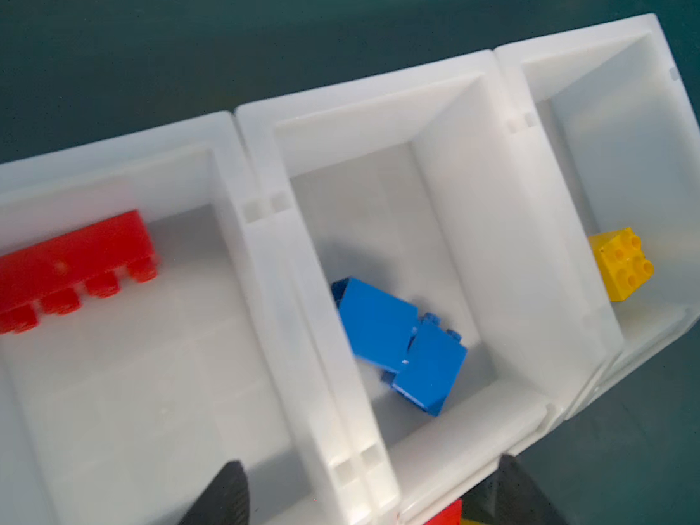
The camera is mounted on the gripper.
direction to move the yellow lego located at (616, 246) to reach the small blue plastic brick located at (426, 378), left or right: left
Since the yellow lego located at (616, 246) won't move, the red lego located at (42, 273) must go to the right in the image to meet it.
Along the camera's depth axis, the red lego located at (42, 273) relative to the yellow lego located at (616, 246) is closer.
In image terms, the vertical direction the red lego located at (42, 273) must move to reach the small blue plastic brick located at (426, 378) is down.
